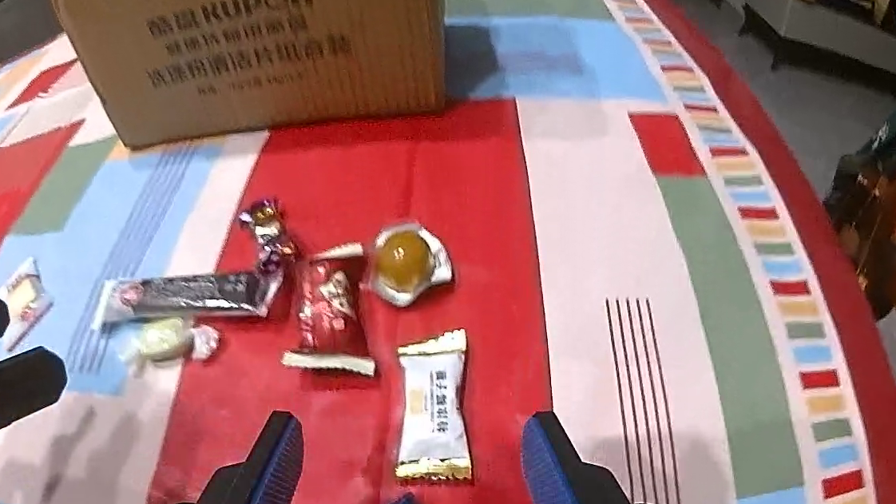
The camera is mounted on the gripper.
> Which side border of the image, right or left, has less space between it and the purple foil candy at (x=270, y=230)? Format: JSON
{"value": "left"}
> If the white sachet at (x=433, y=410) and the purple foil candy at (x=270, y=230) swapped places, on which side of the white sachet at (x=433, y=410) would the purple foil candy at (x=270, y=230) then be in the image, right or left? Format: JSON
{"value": "right"}
